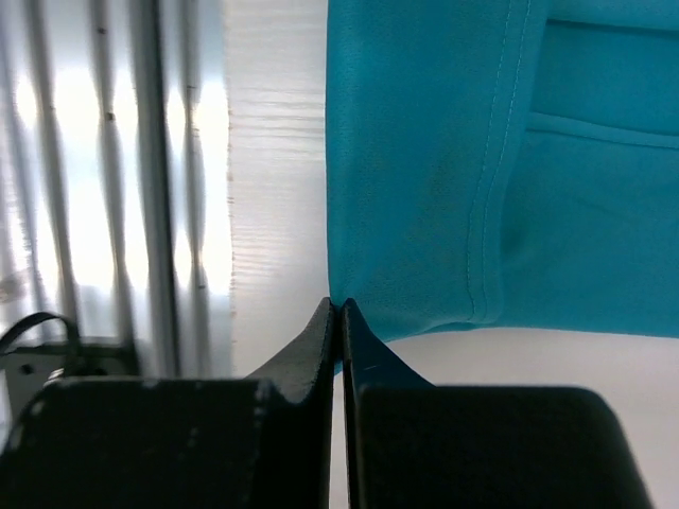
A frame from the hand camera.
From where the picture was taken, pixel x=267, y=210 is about 21.2 cm away.
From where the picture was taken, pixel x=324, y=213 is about 21.1 cm away.
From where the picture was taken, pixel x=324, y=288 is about 22.1 cm away.
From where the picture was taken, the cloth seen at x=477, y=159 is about 18.9 cm away.
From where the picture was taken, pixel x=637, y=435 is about 23.6 cm away.
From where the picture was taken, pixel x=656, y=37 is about 17.8 cm away.
